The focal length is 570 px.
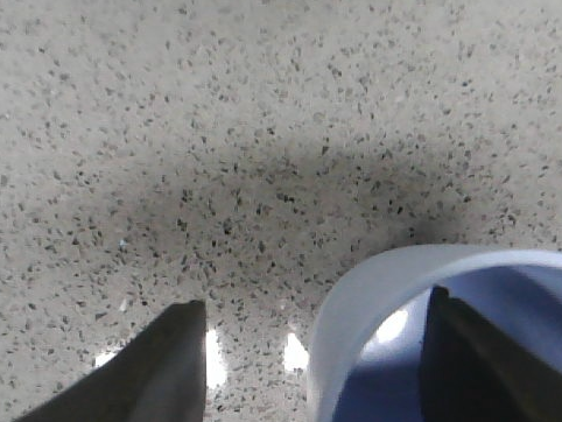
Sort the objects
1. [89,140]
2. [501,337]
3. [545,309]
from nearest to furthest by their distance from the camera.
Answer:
[501,337]
[545,309]
[89,140]

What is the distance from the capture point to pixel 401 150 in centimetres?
20.7

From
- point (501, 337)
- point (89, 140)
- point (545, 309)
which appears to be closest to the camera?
point (501, 337)

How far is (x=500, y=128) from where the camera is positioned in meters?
0.208

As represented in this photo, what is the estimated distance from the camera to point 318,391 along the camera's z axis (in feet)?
0.358

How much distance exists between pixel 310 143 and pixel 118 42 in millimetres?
75

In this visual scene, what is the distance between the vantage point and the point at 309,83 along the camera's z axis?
205 mm

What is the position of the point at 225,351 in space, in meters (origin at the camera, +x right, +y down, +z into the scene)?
(-0.020, 0.050, 0.205)

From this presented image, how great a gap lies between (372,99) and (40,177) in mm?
119

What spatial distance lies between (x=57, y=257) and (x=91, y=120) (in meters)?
0.048

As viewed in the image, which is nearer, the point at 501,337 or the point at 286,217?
the point at 501,337

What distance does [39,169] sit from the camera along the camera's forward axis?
0.202 metres

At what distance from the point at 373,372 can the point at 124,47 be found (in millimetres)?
145

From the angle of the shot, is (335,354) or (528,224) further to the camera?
(528,224)

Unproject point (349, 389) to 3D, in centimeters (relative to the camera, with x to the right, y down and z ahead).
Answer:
(2.4, 6.3, 20.1)

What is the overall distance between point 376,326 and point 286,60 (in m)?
0.128

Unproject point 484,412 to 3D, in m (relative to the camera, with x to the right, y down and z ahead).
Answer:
(0.032, 0.031, 0.089)

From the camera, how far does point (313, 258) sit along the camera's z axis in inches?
8.11

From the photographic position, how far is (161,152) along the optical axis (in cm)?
20.4

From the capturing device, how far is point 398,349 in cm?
20.8

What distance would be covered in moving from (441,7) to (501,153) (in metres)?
0.058

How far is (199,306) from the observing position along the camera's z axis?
11.5 centimetres

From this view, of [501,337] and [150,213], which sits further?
[150,213]
